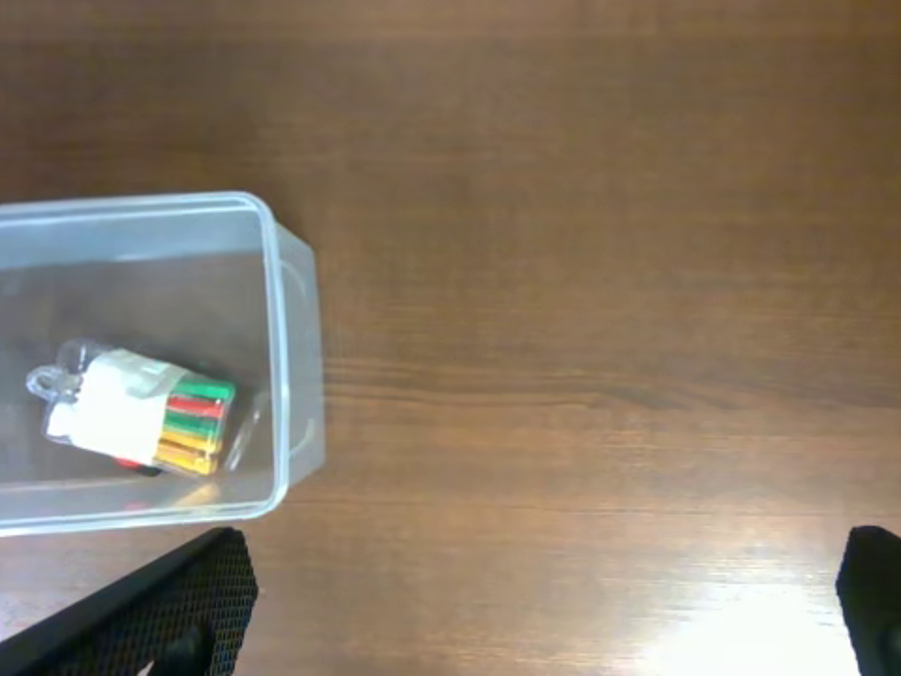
Give me the width of the white label at x=111, y=423, please.
A) 63.0 cm
B) 28.8 cm
C) 6.0 cm
D) 13.2 cm

C

Length of the straight line joining the container at x=169, y=275 and the white label at x=111, y=423?
A) 22.1 cm
B) 6.2 cm
C) 11.7 cm

C

Camera-to-white label at x=111, y=423 range?
A) 409.0 cm
B) 186.7 cm
C) 85.2 cm
D) 38.9 cm

D

